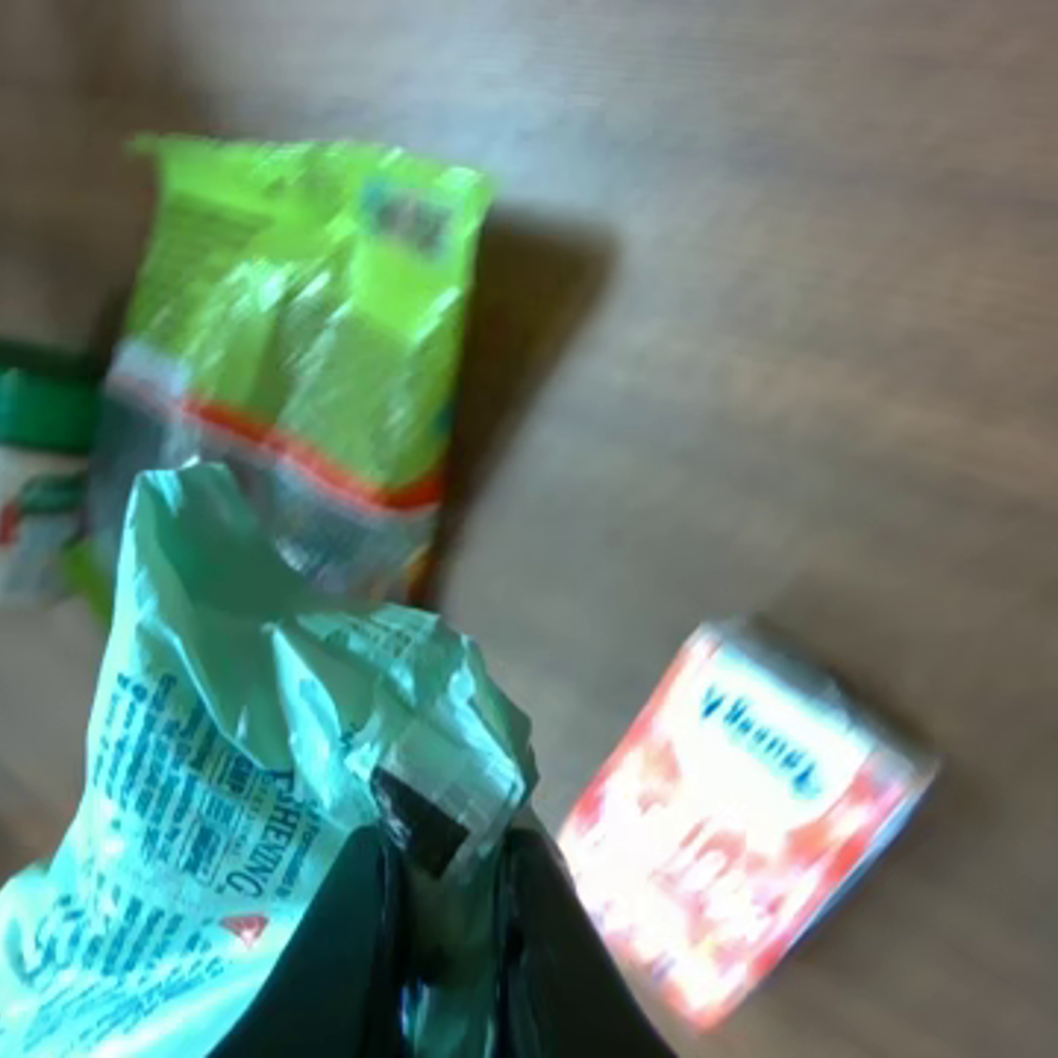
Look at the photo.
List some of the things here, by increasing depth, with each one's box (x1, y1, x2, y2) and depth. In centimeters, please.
- white and red packet: [558, 623, 938, 1029], 19.5 cm
- green snack bag: [91, 135, 491, 600], 26.8 cm

